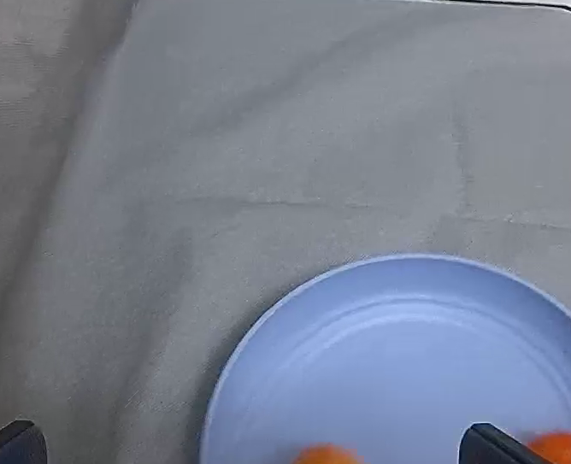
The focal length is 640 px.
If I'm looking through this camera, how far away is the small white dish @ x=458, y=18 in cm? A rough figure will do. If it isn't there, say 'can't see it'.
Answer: can't see it
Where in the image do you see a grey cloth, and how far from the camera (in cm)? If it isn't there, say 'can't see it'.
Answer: x=105, y=217, 32 cm
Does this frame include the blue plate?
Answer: Yes
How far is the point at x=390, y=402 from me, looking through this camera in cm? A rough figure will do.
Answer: 27 cm
